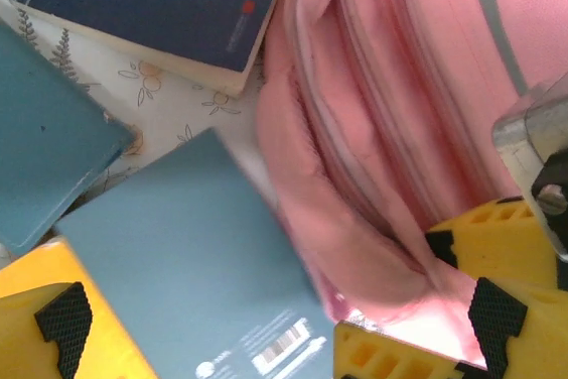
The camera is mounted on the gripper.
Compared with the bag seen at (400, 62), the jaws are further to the left in the image.
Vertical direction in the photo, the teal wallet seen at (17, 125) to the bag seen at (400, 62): up.
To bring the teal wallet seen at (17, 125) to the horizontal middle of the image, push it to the right.
